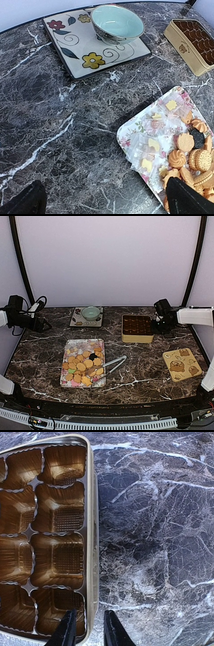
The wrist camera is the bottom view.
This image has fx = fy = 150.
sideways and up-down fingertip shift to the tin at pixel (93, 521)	Right: 0.2 centimeters; up: 5.2 centimeters.
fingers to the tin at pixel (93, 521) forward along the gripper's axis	4.0 centimeters.
